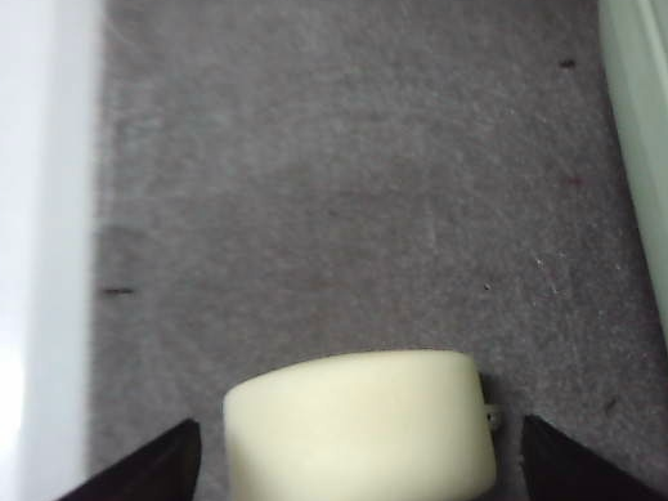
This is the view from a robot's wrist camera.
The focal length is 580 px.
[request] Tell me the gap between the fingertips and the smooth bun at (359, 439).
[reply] 0.003 meters
